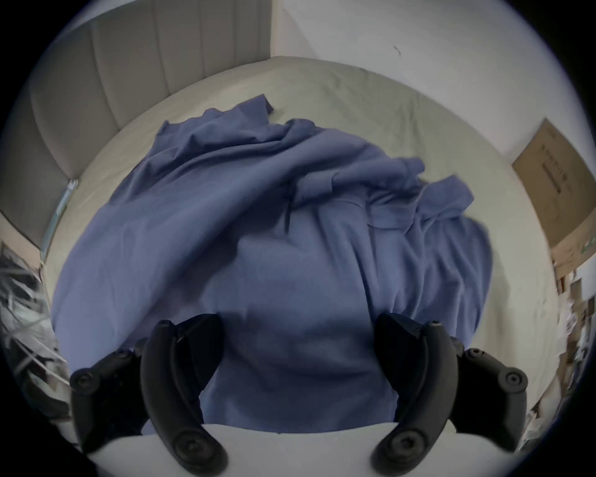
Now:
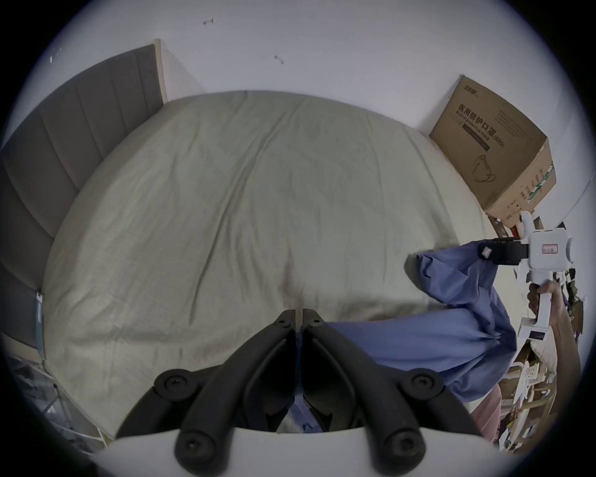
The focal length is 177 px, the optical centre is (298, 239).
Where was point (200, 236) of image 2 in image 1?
[397, 149]
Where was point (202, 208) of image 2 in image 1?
[386, 126]
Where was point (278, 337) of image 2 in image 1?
on the gripper
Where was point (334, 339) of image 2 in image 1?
on the gripper
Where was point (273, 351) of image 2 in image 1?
on the gripper
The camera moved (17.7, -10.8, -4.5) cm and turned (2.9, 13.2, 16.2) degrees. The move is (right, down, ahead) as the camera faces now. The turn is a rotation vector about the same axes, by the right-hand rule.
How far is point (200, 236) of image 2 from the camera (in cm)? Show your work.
Match in image 1: (397, 149)
Lens distortion: too large to triangulate
Depth by eye ~ 22.7 cm
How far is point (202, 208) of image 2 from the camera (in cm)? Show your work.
Match in image 1: (386, 126)
Lens distortion: too large to triangulate
Depth by eye ~ 25.1 cm
